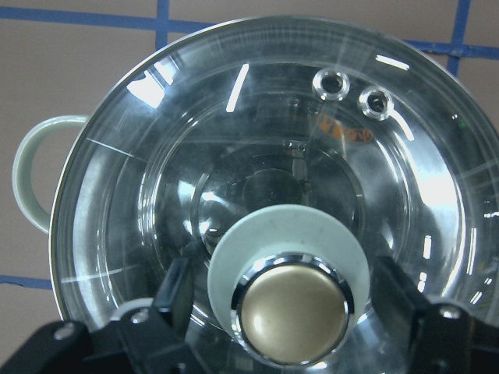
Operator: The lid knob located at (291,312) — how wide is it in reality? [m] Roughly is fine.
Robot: About 0.04 m.
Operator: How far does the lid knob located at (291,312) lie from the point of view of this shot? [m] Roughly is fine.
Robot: About 0.13 m.
